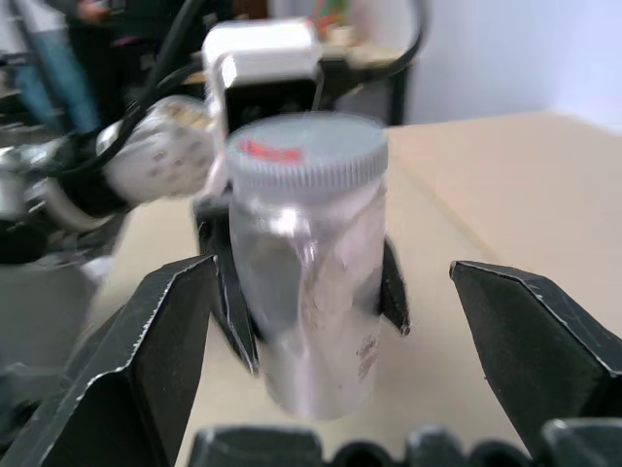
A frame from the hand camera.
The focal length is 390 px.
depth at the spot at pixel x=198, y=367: 8.4 centimeters
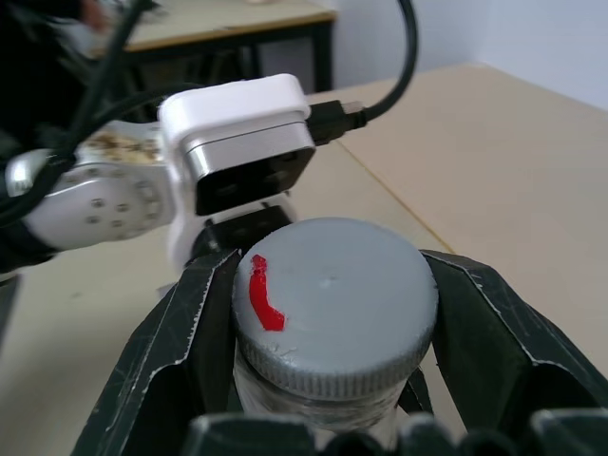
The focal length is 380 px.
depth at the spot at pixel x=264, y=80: 12.3 centimeters
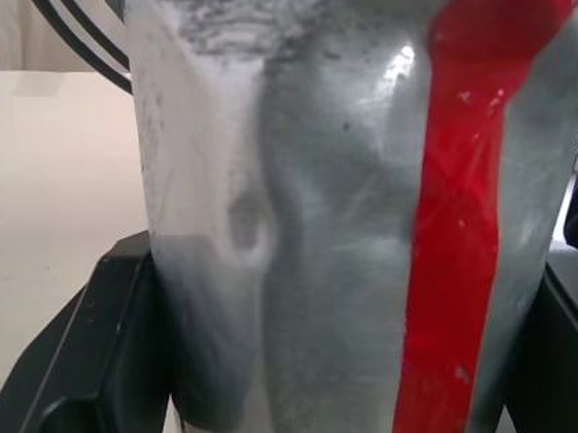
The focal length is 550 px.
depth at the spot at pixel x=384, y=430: 6.9 centimeters
